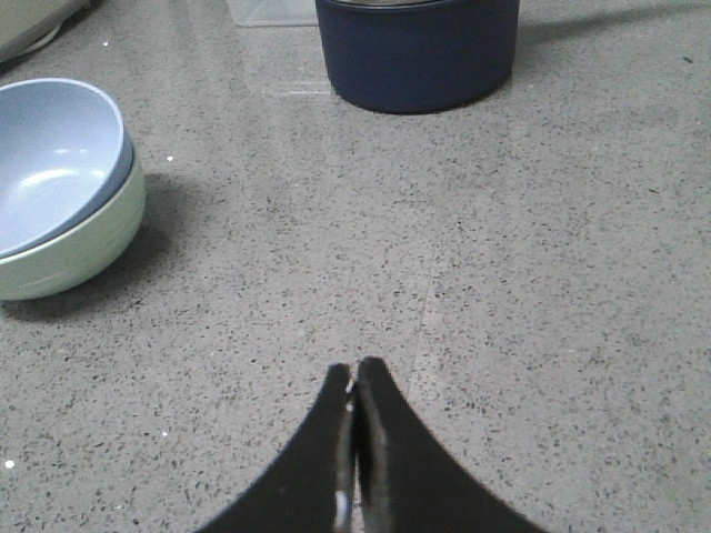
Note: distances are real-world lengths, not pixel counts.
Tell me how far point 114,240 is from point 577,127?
0.313 m

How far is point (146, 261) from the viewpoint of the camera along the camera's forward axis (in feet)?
1.123

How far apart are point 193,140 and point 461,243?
9.47 inches

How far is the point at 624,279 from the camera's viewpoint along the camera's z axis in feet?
0.938

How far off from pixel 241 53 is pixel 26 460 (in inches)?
16.32

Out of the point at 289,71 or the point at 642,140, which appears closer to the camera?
the point at 642,140

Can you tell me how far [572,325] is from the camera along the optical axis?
26.9 centimetres

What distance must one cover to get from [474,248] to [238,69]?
32.2 cm

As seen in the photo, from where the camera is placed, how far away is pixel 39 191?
0.367 metres

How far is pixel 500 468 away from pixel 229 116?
1.154ft

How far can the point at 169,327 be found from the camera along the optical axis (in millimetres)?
302

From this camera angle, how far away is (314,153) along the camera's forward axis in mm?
404

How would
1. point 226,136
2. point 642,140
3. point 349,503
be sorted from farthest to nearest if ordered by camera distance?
point 226,136
point 642,140
point 349,503

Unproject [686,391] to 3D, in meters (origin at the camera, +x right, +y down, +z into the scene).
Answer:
(0.144, 0.059, 0.238)

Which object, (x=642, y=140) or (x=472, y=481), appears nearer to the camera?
(x=472, y=481)

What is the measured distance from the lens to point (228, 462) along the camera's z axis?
0.793 feet

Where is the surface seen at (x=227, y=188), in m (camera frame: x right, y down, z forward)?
(-0.088, -0.046, 0.387)

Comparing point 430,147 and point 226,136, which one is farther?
point 226,136

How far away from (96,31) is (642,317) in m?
0.640

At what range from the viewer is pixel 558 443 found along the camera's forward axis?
0.751 ft

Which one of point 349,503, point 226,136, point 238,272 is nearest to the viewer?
point 349,503

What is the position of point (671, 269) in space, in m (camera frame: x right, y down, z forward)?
(0.166, 0.008, 0.286)

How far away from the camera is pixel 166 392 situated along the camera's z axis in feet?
0.892
